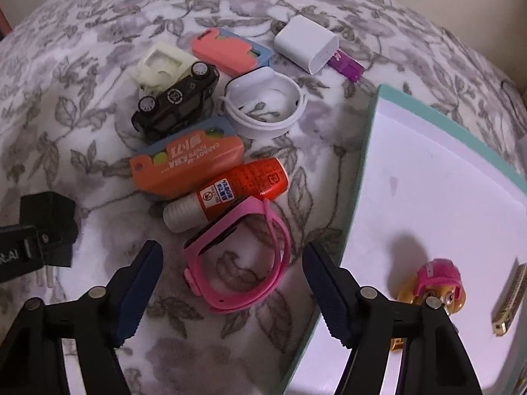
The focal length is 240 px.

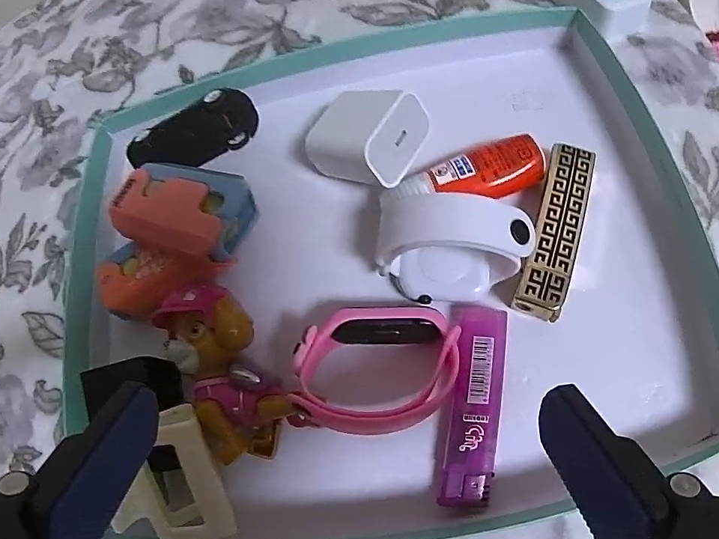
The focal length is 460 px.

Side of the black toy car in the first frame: left.
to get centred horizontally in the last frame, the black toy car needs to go right.
